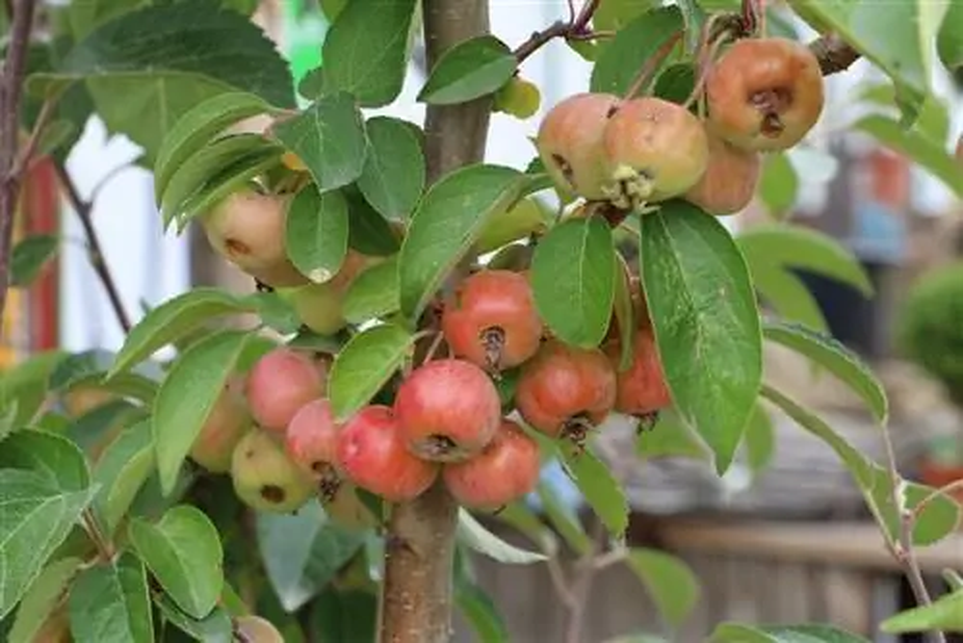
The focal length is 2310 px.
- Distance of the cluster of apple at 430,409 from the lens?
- 58.6 centimeters
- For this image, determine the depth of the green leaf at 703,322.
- 56.9 centimeters
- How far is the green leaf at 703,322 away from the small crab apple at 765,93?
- 5.9 centimeters
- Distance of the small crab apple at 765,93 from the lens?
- 55.1 centimeters
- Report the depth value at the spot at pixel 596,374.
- 60.2 centimeters
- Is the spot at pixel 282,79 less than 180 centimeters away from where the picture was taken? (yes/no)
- yes
